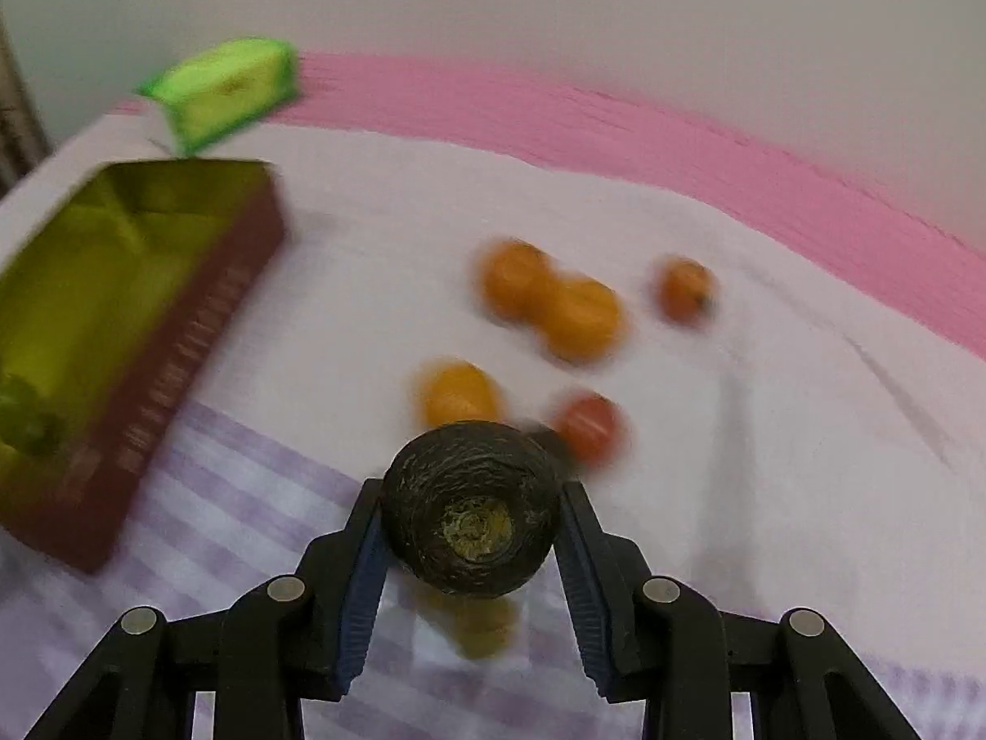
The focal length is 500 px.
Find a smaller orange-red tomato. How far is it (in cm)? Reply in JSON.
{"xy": [589, 423], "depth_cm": 18.9}
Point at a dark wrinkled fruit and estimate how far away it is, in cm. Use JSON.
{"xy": [470, 494], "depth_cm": 10.3}
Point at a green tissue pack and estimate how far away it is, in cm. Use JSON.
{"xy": [216, 91], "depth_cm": 32.3}
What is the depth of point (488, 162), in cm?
33.1
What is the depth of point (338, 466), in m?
0.206
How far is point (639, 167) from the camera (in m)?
0.338
